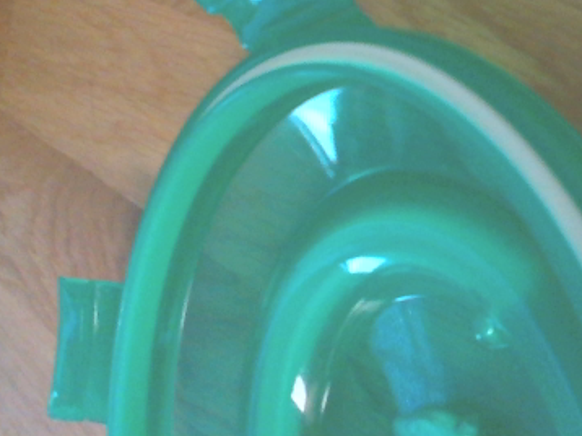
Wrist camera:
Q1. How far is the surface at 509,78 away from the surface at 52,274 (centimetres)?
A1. approximately 17.1cm

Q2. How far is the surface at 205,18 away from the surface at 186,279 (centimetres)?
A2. approximately 6.2cm

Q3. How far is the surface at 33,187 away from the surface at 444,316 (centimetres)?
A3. approximately 16.8cm

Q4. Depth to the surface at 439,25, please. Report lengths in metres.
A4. approximately 0.171m

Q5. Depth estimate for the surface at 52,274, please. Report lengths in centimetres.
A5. approximately 28.7cm

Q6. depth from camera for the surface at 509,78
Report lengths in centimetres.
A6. approximately 15.6cm

